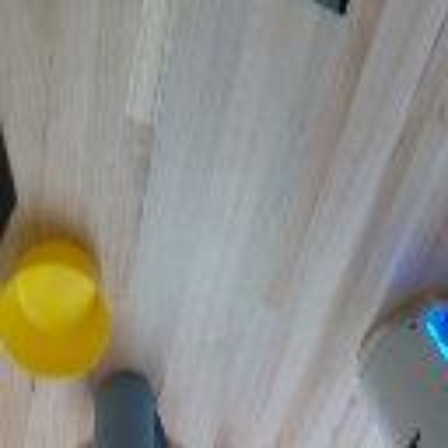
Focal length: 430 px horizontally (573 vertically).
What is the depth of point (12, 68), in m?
0.374
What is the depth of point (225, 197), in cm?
48.0
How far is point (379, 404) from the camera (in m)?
0.576
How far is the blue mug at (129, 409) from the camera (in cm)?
51.7
